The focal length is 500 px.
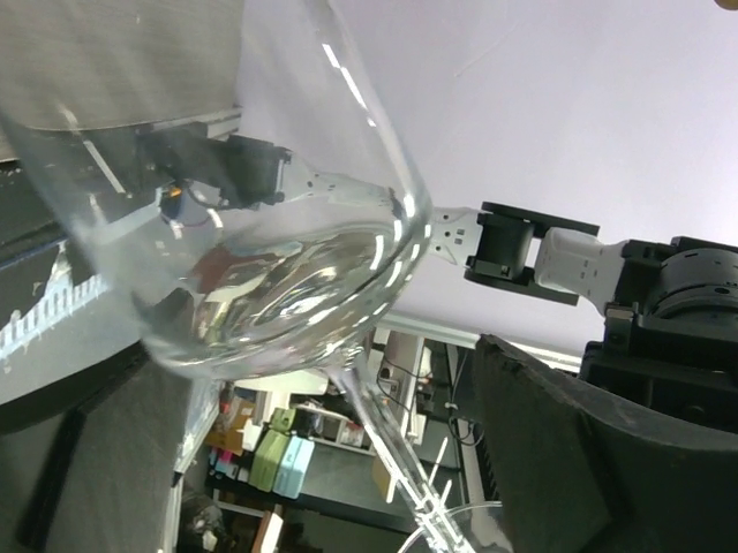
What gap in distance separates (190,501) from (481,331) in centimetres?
274.8

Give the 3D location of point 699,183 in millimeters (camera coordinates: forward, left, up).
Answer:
(830, -537, 151)

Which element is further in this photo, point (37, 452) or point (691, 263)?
point (691, 263)

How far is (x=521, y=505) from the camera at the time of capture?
10.9cm

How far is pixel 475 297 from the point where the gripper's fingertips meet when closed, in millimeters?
780

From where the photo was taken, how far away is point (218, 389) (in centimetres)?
95.9

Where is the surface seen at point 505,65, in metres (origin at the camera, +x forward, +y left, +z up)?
(0.772, -0.209, 0.325)

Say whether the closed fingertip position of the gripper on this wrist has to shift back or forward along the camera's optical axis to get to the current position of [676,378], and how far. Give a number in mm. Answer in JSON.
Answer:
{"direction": "forward", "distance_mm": 34}

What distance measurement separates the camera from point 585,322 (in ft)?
3.005

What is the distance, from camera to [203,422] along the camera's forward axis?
0.905 metres

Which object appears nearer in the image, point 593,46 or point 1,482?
point 1,482

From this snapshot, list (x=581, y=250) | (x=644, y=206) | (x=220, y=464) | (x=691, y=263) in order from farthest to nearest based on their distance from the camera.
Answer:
(x=220, y=464) → (x=644, y=206) → (x=581, y=250) → (x=691, y=263)

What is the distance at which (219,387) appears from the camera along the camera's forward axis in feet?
3.188

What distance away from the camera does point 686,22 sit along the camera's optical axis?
0.744 m

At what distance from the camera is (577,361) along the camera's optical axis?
0.941 metres

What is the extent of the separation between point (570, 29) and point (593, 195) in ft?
0.854

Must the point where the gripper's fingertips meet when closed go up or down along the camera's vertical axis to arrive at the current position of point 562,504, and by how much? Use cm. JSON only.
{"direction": "down", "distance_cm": 2.2}

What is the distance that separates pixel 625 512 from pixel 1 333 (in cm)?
37.2

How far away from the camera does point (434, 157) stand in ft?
2.707

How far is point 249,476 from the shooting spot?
14.814 feet

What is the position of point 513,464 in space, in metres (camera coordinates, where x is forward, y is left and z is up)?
(0.114, -0.033, -0.043)

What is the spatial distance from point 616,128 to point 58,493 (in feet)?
2.925

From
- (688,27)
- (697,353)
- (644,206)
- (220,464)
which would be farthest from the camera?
(220,464)

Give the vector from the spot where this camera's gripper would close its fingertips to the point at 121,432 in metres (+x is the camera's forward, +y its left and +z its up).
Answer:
(-0.055, 0.038, -0.011)

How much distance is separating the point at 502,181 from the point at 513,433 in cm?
77.2

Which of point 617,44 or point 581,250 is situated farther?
point 617,44

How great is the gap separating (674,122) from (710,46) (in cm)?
11.2
